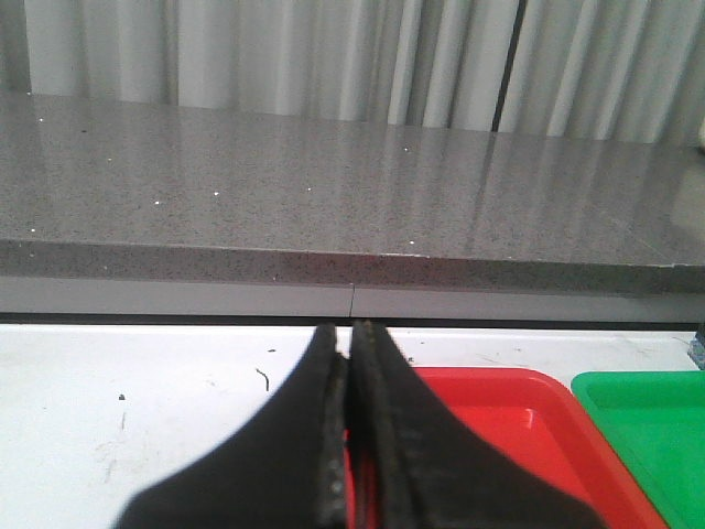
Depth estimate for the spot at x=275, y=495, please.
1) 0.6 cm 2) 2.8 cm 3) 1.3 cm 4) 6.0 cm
4
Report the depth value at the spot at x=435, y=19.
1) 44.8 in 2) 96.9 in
1
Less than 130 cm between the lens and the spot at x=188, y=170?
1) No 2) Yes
2
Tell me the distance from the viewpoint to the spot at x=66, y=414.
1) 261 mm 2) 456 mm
2
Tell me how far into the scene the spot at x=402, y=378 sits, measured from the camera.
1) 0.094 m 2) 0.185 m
1
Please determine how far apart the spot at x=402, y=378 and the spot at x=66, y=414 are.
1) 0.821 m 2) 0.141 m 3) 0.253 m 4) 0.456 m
4
